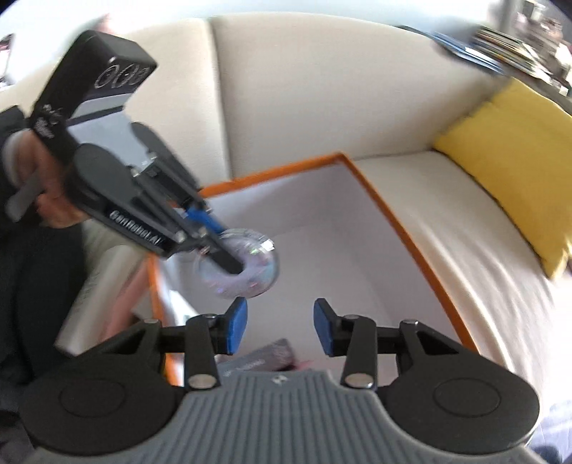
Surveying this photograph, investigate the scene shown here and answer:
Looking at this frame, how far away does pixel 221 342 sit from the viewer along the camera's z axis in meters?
0.093

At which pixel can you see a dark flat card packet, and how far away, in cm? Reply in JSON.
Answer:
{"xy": [265, 357], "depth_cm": 21.5}

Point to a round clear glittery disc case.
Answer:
(257, 271)

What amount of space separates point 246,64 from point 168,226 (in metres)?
0.356

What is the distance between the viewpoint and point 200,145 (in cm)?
42.0

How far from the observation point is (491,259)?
0.366 metres

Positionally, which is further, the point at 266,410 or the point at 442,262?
the point at 442,262

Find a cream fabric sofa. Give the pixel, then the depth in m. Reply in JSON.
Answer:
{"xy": [322, 107], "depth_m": 0.449}

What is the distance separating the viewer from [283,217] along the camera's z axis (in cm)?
35.4

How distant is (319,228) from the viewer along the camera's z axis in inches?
14.93

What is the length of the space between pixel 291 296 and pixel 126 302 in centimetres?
19.7

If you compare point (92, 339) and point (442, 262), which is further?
point (442, 262)

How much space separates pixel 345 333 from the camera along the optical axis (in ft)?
0.314

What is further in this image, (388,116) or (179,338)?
(388,116)

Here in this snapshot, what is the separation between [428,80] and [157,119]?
1.926 feet

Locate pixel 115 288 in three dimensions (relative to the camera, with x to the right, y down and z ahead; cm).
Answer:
(-19.0, 4.9, 27.3)

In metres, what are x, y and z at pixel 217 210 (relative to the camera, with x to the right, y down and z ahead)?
(-0.068, -0.041, 0.296)

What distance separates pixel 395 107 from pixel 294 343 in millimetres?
515

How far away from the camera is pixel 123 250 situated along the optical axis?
0.999ft

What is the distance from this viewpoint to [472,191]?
477mm
